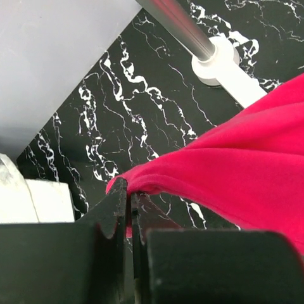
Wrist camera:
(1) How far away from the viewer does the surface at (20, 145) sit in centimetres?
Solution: 56.7
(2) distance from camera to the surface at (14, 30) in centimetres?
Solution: 35.2
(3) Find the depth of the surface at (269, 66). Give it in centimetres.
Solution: 31.7
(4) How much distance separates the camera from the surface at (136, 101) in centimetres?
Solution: 41.9
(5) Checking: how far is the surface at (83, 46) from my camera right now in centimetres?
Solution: 44.2
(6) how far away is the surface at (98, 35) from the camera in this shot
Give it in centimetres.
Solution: 43.8
